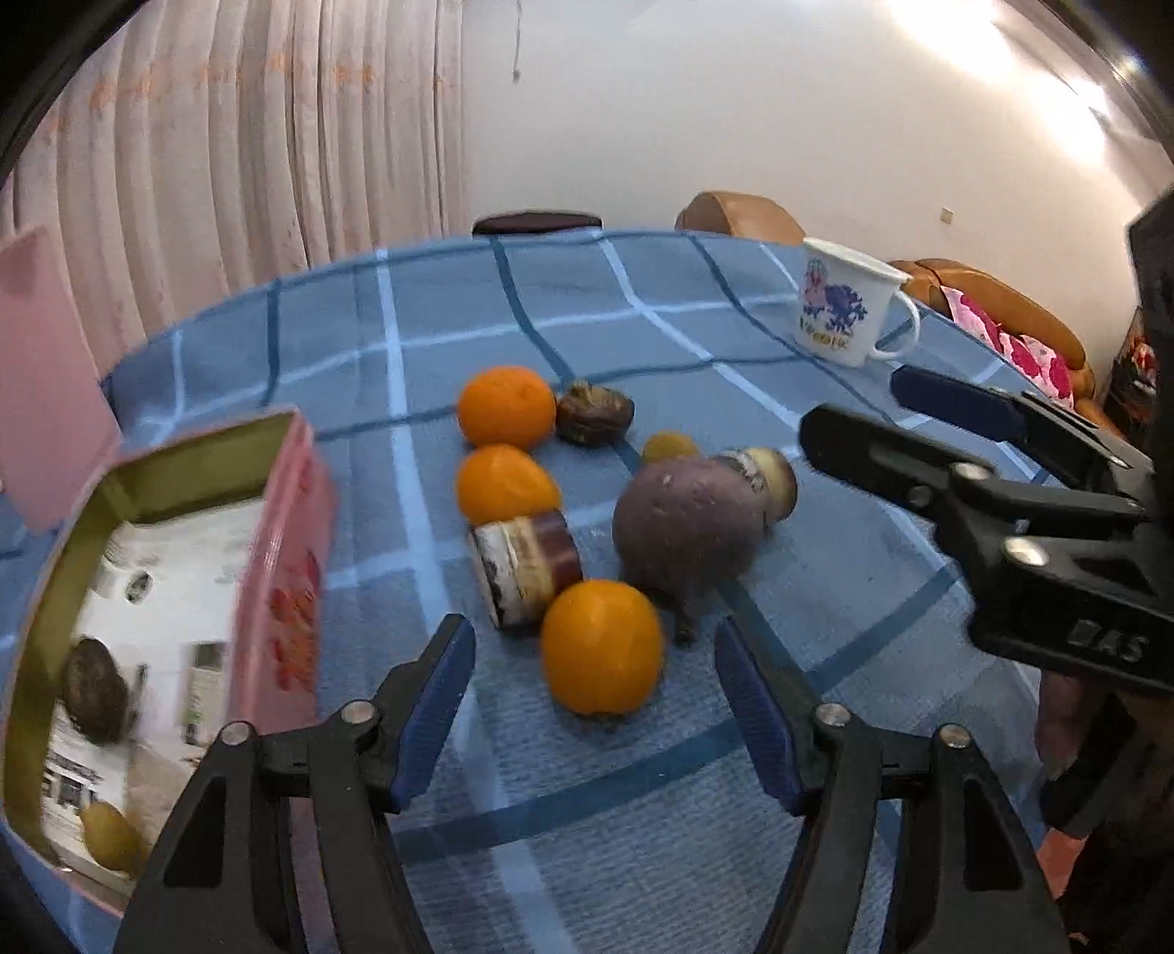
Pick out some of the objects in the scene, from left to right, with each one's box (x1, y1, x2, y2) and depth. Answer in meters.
- orange fruit: [455, 445, 561, 527], 0.160 m
- orange fruit: [456, 366, 556, 449], 0.198 m
- small labeled jar: [470, 511, 583, 629], 0.132 m
- dark brown stool: [472, 211, 602, 236], 1.769 m
- orange fruit: [540, 580, 664, 716], 0.113 m
- dried brown mushroom: [555, 380, 635, 448], 0.213 m
- purple round vegetable: [612, 458, 765, 608], 0.131 m
- white mug: [795, 238, 921, 367], 0.292 m

